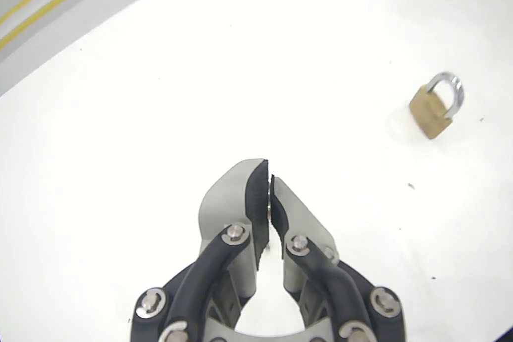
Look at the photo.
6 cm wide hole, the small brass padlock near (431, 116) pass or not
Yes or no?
Yes.
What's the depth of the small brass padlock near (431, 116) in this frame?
~21.8 cm.
